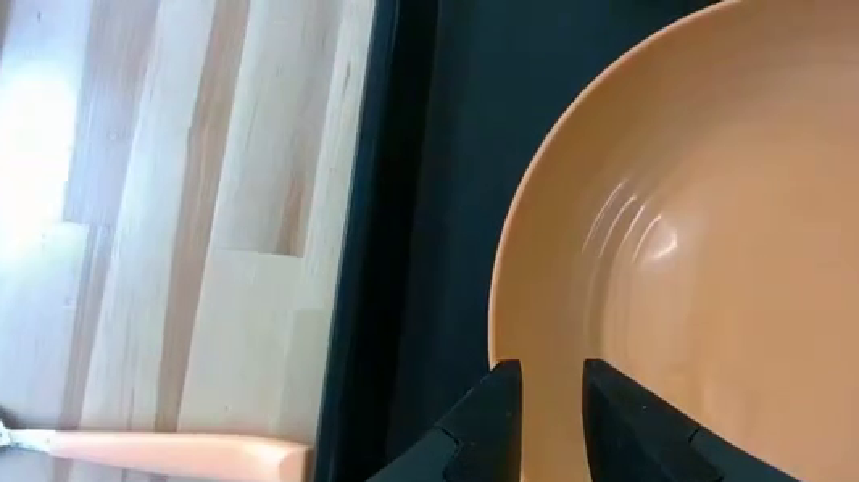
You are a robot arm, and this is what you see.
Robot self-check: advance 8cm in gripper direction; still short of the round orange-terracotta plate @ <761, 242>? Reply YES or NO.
YES
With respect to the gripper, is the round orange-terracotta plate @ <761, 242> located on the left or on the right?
Right
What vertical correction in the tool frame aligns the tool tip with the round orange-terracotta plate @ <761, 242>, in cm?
0.4cm up
